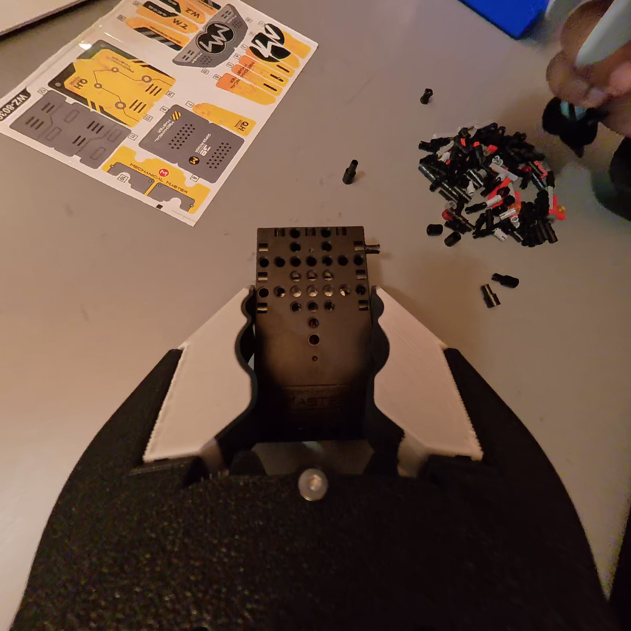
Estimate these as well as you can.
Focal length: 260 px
Which is nearest the camera out of the spot at (120, 421) and the spot at (102, 60)? spot at (120, 421)
please estimate depth for the spot at (610, 220)
[cm] Leave out the unit. 23.1
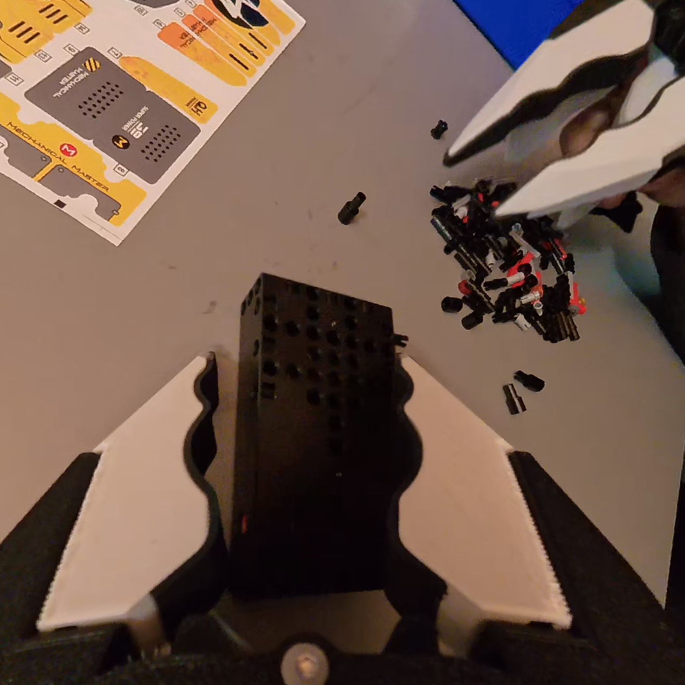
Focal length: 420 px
Which is nearest the camera out of the spot at (323, 119) and the spot at (567, 603)? spot at (567, 603)
please estimate depth for the black perforated block at (317, 387)
[cm] Leave out the unit. 14.2
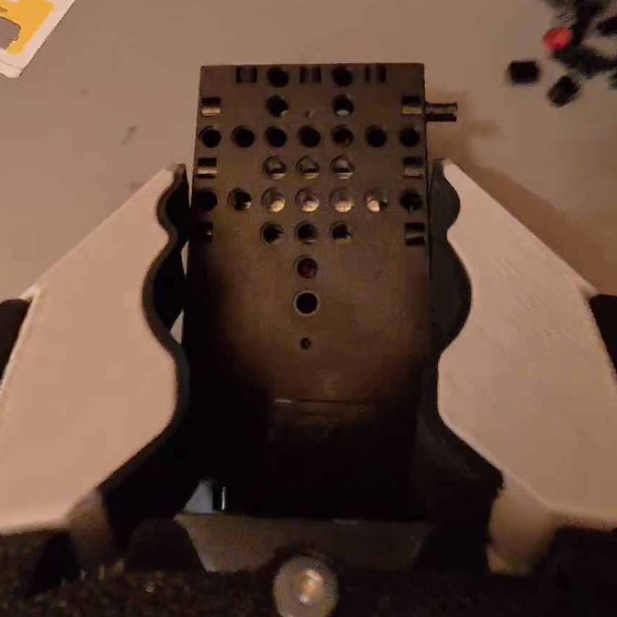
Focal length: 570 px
Which is nearest the camera out of the small black pin at (441, 110) and the spot at (162, 598)? spot at (162, 598)
please estimate depth for the black perforated block at (308, 222)
[cm] Leave out the unit. 13.1
